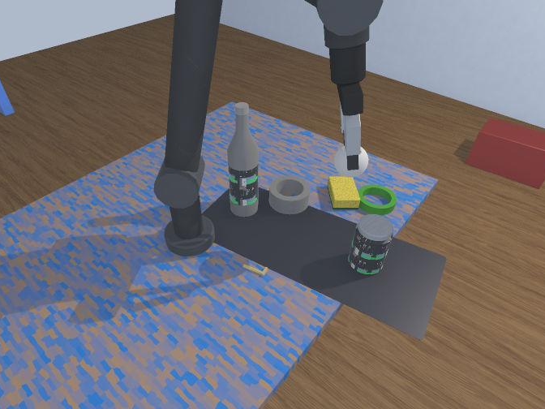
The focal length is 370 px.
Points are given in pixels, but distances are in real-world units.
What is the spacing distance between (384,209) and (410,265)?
0.576ft

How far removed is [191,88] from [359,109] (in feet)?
0.930

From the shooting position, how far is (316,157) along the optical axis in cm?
120.9

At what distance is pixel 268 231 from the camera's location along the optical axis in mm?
944

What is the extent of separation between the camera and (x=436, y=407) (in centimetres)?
137.0

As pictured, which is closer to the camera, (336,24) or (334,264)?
(336,24)

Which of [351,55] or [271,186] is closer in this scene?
[351,55]

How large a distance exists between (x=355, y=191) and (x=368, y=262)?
0.262m

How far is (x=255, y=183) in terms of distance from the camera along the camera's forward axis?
93.3 cm

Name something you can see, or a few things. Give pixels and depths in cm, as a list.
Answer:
- bottle (242,165): 87.6 cm
- sponge (343,192): 101.7 cm

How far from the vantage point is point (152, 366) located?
667 mm

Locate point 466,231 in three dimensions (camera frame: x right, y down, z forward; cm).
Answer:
(103.9, 14.6, 206.9)

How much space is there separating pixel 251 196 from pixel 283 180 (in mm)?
129

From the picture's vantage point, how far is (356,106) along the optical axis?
0.615 metres

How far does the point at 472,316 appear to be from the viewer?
166.8cm

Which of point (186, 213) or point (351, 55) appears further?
point (186, 213)

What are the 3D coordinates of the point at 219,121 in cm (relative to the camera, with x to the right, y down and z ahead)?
(-20.1, -31.4, 138.2)

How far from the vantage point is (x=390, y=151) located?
2.663 metres
